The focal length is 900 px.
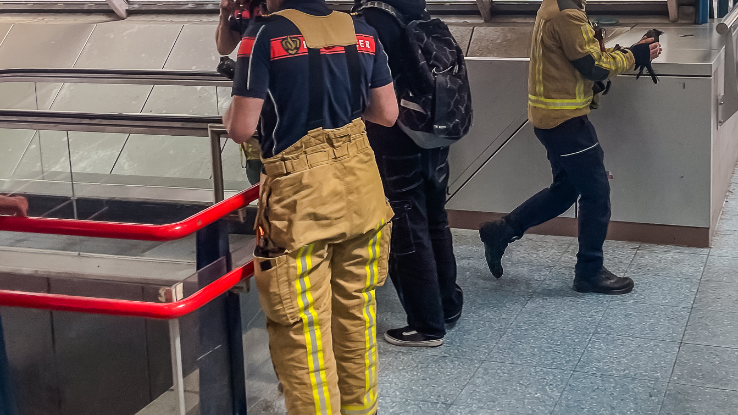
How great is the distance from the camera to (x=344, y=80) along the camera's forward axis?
9.06 feet

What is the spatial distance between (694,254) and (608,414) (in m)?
1.92

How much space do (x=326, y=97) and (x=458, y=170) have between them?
2.71m

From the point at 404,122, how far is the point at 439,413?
1.12 metres

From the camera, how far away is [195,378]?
2.87 metres

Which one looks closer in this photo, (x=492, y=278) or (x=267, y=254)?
(x=267, y=254)

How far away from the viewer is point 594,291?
4.27 m

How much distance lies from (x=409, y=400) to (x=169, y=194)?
1685 millimetres

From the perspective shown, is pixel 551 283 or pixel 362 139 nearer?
pixel 362 139

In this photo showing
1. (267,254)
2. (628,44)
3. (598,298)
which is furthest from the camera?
(628,44)

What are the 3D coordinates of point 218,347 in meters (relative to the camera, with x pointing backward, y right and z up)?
(-2.99, -0.49, -0.45)

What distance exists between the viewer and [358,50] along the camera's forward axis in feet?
9.25

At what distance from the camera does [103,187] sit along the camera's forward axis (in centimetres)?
462

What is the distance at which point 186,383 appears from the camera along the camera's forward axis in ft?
9.30

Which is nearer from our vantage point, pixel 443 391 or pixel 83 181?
pixel 443 391

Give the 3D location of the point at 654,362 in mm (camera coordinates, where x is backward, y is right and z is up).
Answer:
(-3466, 1122, -610)

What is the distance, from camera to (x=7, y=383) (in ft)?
11.6

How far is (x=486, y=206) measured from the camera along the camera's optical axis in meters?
5.29

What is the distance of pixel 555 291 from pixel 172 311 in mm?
2242

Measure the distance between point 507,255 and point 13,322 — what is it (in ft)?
8.48

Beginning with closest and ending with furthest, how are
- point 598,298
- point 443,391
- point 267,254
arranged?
point 267,254
point 443,391
point 598,298

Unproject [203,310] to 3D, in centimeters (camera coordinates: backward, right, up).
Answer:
(-289, -52, -32)

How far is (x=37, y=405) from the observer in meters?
4.18
